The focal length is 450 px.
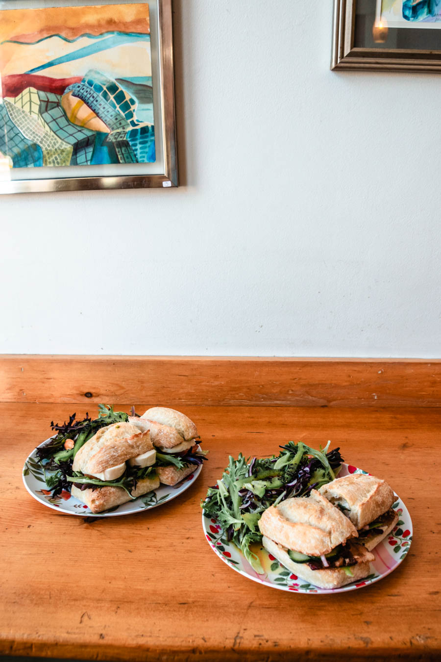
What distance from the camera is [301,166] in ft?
3.97

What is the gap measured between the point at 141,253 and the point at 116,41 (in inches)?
20.9

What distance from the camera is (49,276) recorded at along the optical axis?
132 centimetres

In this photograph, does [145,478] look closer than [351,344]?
Yes

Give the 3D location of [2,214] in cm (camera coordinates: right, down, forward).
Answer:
(-62, -33, 129)

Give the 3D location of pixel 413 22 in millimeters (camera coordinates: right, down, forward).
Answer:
(469, -748, 1101)

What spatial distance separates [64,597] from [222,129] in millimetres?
1087

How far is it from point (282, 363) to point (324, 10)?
2.97 feet

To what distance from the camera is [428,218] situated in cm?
123

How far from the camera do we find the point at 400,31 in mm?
1103

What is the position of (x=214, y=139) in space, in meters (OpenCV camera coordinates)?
(-0.01, -0.51, 1.20)

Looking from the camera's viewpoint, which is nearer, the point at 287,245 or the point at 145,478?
the point at 145,478

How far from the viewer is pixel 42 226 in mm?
1288

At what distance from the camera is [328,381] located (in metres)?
1.29

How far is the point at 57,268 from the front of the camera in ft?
4.32

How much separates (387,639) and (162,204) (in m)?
1.06

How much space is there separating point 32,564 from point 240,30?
1.25m

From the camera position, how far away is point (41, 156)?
121cm

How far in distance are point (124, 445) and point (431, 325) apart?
94 cm

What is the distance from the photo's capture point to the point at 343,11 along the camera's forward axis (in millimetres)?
1089
